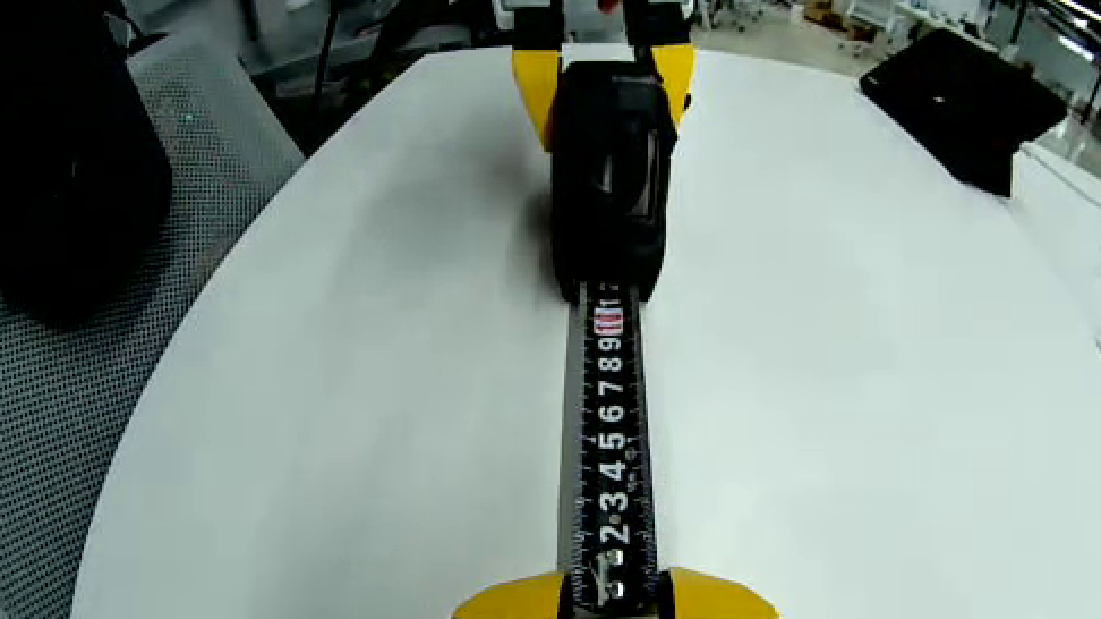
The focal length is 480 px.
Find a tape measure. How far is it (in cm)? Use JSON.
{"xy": [615, 513], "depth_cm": 12.9}
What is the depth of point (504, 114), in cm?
34.2
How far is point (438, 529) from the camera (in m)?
0.135
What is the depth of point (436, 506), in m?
0.140
